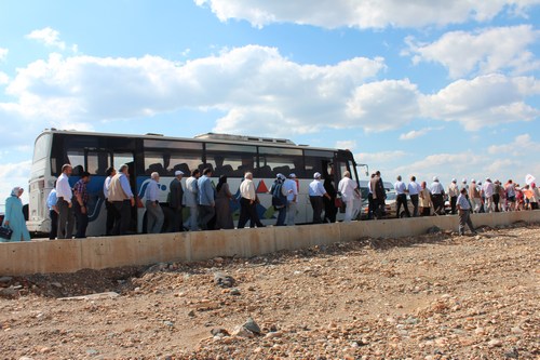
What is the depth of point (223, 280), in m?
8.793
